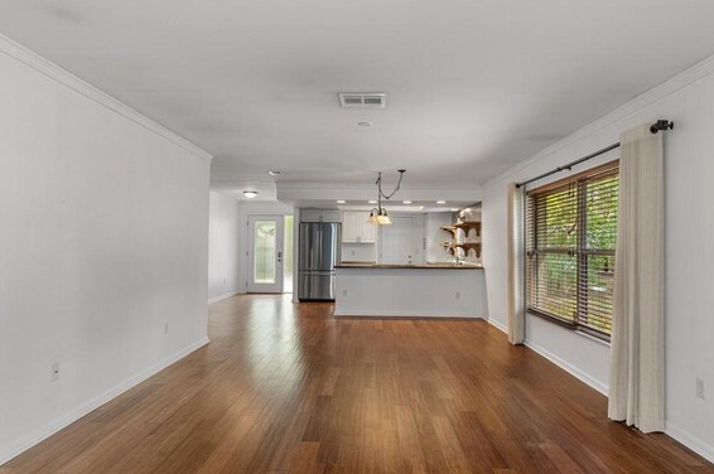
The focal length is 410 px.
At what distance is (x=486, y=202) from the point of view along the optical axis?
723 centimetres

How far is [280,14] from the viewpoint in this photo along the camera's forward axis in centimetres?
209

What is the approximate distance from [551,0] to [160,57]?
2228mm

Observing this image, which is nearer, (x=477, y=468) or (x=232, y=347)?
(x=477, y=468)

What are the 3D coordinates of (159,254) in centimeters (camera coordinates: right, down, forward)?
(-196, 17, 417)

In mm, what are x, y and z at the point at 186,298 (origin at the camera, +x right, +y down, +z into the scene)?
(-1944, 700, 4763)

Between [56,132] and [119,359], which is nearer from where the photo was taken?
[56,132]

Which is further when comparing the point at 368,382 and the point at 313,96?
the point at 368,382

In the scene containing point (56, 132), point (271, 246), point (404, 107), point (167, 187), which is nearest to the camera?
point (56, 132)

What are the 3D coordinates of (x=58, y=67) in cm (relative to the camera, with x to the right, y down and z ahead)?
(-196, -111, 279)

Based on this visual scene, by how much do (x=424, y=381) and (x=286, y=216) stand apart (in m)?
7.66

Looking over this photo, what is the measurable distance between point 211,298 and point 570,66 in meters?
8.42

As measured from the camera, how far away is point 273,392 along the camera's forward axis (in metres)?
3.53

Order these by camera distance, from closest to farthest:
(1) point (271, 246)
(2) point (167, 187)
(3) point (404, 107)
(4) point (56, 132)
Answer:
(4) point (56, 132), (3) point (404, 107), (2) point (167, 187), (1) point (271, 246)

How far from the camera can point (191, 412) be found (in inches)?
123

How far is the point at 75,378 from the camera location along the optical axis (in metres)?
3.01

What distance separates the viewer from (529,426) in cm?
285

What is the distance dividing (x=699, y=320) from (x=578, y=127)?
2091 millimetres

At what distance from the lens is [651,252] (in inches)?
109

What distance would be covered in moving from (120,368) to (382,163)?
3.74 metres

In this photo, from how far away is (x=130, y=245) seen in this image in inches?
145

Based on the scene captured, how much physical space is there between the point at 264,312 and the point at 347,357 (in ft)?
12.1

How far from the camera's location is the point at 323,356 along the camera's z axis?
15.5 feet
